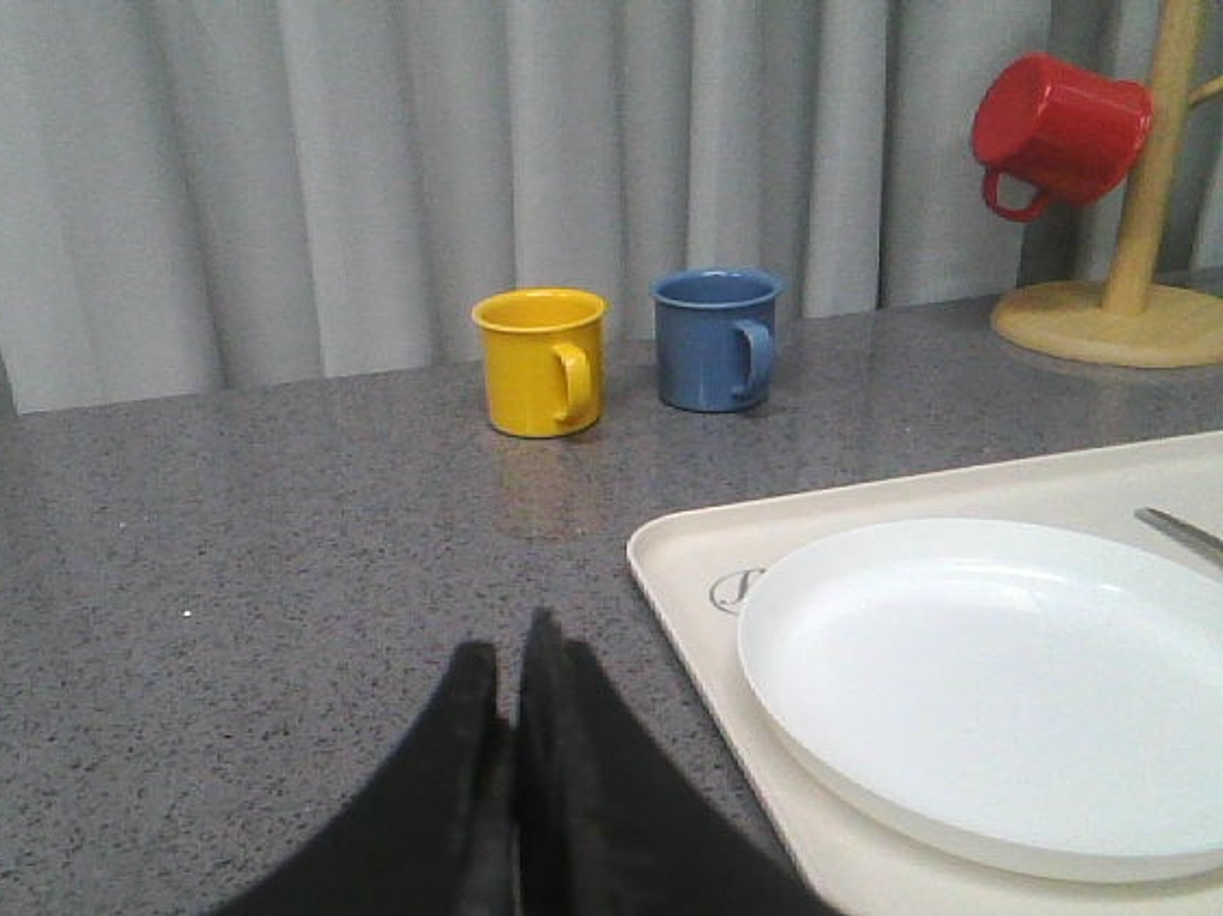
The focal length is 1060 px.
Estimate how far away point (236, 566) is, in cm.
50.1
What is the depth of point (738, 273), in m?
0.659
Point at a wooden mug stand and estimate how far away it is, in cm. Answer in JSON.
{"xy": [1128, 320], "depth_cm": 69.7}
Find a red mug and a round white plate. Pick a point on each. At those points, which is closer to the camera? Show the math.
Red mug: pixel (1065, 129), depth ≈ 61.4 cm
Round white plate: pixel (1002, 686), depth ≈ 37.9 cm
Comparison: 37.9 < 61.4
Answer: round white plate
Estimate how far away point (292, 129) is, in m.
0.678
